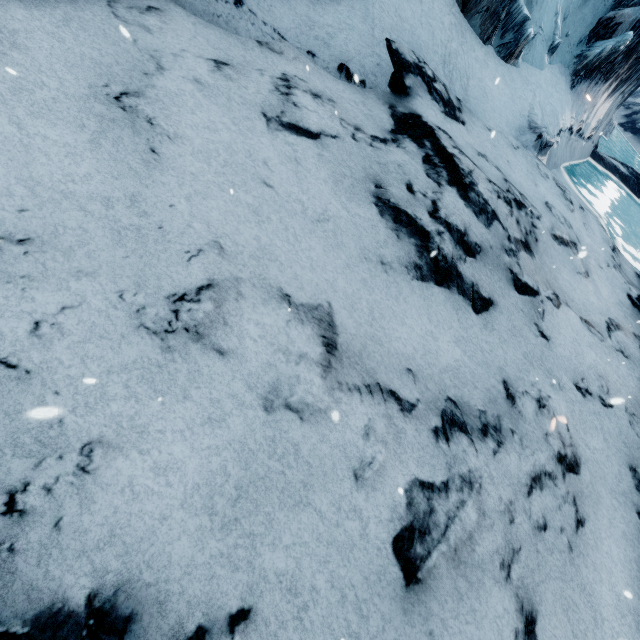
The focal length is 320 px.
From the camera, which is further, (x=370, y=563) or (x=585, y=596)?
(x=585, y=596)

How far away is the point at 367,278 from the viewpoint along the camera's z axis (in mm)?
4574

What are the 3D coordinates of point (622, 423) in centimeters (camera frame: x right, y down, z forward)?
(554, 189, 586)

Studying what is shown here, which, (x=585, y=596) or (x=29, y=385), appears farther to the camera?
(x=585, y=596)

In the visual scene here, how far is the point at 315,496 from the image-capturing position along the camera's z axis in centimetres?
282

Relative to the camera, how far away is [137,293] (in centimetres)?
292

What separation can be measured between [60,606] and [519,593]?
159 inches

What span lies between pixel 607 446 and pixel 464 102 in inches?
364

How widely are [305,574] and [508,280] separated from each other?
581 cm

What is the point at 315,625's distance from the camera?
238cm

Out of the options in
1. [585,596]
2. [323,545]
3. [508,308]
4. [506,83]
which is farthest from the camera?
[506,83]

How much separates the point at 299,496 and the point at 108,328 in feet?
7.11

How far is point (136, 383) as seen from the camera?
261 centimetres

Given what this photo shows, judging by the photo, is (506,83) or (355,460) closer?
(355,460)

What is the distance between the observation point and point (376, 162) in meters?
5.68

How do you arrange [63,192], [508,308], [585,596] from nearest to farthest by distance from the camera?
1. [63,192]
2. [585,596]
3. [508,308]

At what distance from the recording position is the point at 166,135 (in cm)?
395

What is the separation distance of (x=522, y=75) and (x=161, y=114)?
1314 centimetres

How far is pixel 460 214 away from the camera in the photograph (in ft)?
19.7

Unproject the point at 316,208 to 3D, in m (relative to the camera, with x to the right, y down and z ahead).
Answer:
(-0.05, -1.62, 4.66)

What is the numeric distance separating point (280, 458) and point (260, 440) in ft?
0.78

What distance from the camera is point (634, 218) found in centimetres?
1781

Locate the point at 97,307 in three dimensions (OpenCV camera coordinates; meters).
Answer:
(-1.90, -0.11, 2.73)
